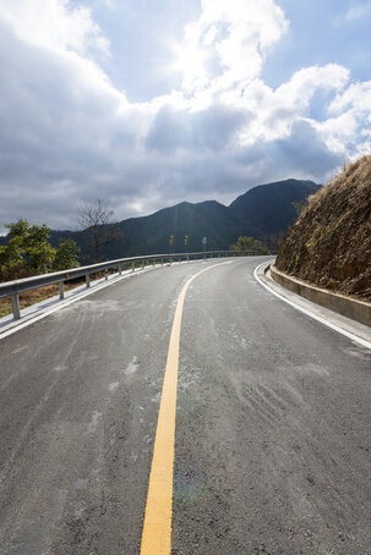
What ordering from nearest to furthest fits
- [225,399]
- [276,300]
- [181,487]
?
[181,487], [225,399], [276,300]

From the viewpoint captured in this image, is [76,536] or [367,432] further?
[367,432]

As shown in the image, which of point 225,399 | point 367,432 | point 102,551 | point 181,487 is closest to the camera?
point 102,551

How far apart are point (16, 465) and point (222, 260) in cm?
2992

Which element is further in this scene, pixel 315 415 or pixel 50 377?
pixel 50 377

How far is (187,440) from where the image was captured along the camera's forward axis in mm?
2425

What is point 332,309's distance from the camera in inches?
276

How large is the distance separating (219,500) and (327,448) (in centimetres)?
99

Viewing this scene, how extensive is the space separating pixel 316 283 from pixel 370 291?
8.62 feet

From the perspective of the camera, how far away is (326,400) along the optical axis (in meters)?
2.99

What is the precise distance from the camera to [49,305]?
805 cm

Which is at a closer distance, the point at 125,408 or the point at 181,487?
the point at 181,487

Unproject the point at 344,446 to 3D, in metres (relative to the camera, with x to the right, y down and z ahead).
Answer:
(1.23, 1.31, 2.33)

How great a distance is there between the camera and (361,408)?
9.25 feet

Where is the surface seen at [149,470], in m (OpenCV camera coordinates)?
(-0.25, 1.35, 2.11)

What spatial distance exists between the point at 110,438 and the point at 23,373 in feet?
6.15

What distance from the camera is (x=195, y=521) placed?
68.0 inches

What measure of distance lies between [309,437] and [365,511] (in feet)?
2.23

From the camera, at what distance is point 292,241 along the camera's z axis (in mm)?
13612

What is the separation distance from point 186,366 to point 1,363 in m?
2.51

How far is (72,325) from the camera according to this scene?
5915 mm

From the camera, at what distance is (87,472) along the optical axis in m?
2.12

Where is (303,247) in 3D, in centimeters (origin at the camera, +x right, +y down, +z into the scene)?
(453, -116, 1139)
